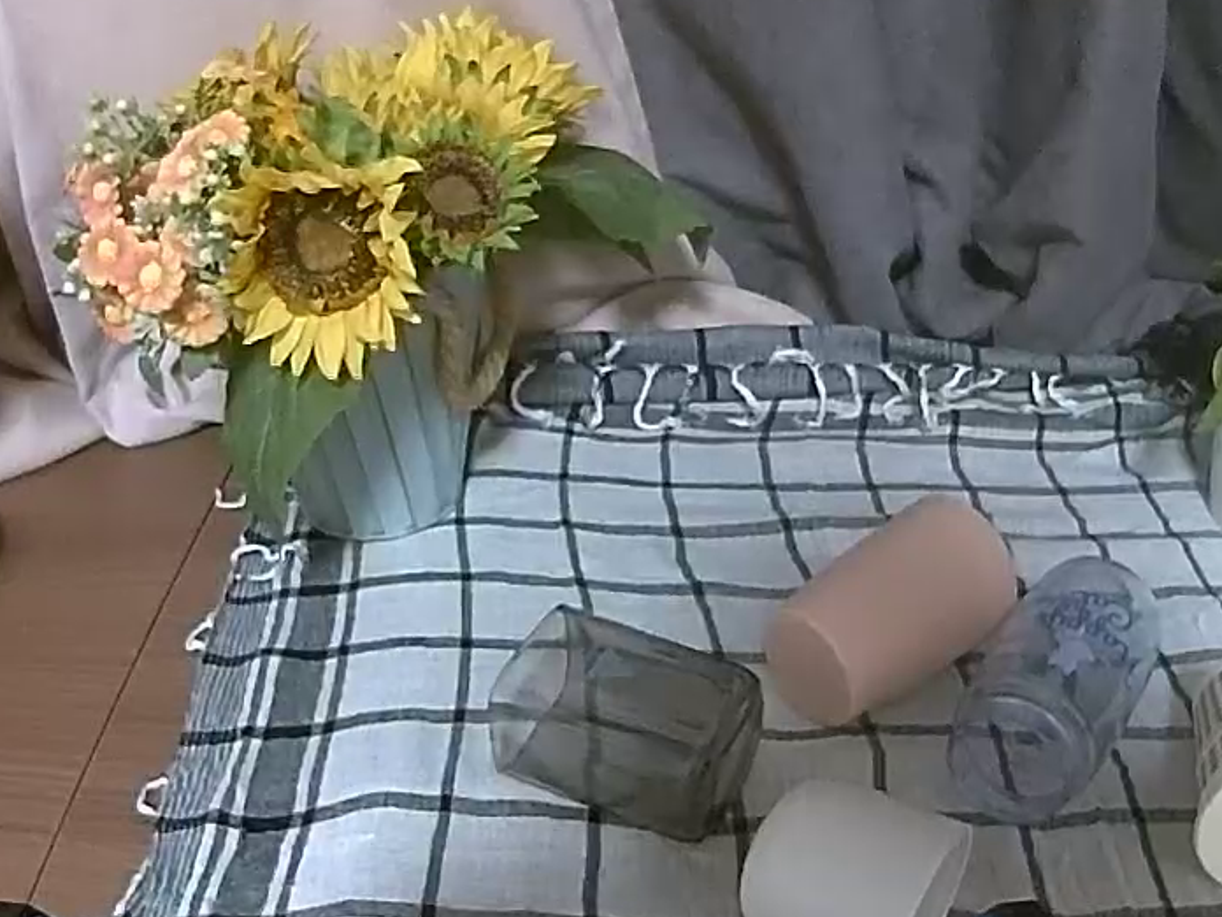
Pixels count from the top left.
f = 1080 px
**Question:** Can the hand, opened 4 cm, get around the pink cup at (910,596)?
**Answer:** no

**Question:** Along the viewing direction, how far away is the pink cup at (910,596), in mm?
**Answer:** 437 mm

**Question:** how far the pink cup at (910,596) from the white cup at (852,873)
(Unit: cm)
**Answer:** 15.6 cm

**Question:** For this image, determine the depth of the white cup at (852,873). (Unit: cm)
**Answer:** 32.5 cm

